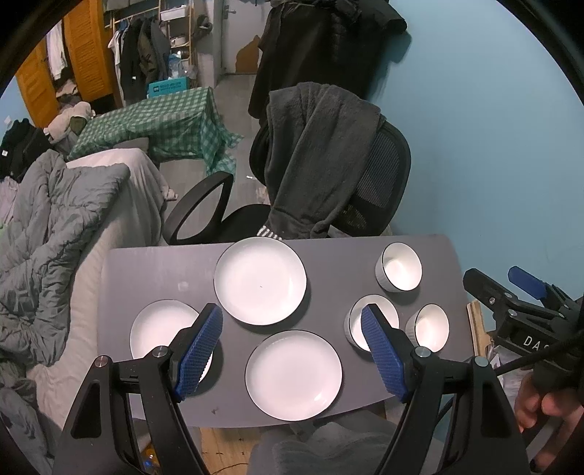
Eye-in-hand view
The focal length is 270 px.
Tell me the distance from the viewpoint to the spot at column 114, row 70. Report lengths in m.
0.690 m.
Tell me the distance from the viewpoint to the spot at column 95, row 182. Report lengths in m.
0.556 m.
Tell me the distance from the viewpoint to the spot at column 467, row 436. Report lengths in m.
0.046 m.
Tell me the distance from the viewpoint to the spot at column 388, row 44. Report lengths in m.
0.571 m.
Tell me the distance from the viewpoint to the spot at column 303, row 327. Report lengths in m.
0.432 m.
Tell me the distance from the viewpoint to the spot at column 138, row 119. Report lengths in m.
0.745 m.
